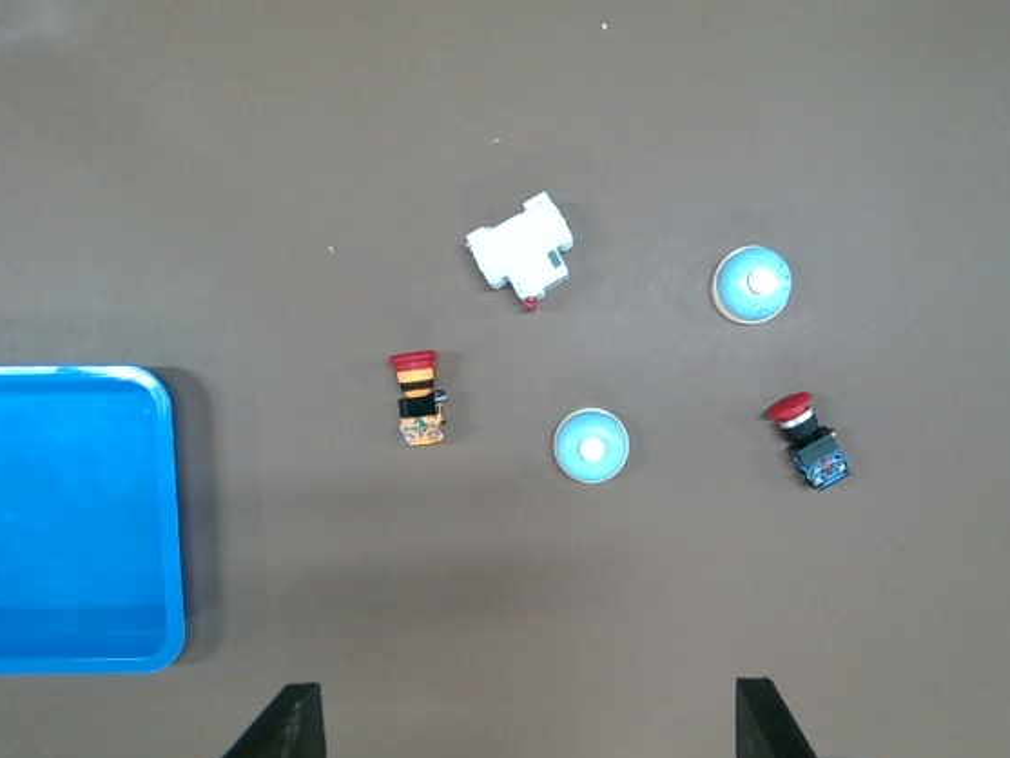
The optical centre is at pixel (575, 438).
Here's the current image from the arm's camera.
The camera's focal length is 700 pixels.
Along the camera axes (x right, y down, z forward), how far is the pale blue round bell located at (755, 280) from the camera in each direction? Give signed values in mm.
(145, -127, 564)
